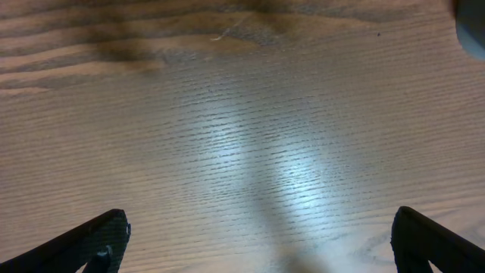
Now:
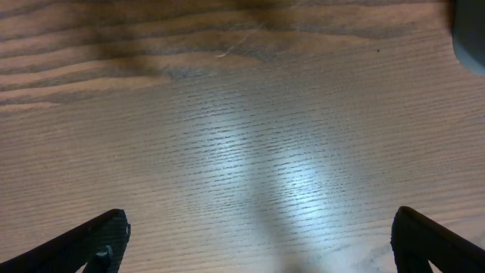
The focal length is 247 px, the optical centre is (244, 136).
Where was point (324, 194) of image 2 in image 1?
[322, 183]
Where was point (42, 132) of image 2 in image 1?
[31, 119]
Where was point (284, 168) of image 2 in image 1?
[281, 156]
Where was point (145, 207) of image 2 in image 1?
[140, 196]
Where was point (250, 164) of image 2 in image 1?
[247, 152]
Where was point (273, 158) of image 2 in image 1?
[270, 146]
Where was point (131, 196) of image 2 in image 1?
[125, 184]
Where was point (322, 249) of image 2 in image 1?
[319, 238]
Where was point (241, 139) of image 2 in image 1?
[237, 127]
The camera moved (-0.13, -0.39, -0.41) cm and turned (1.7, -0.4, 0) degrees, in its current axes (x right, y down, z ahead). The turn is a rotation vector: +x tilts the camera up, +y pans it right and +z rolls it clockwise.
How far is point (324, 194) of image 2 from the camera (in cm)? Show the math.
Same point in image 1: (322, 183)
Lens distortion: small
Without the rotation = (322, 183) rotated by (-1.7, 0.4, 0) degrees = (324, 191)
Parallax in y = 191 − 194 = -3 px, too small to triangulate
Depth ≈ 20.9 cm
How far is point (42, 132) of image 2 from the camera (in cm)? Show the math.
Same point in image 1: (31, 119)
Lens distortion: small
Without the rotation = (31, 119) rotated by (-1.7, 0.4, 0) degrees = (34, 126)
Parallax in x = 34 − 42 = -8 px, too small to triangulate
Depth ≈ 16.8 cm
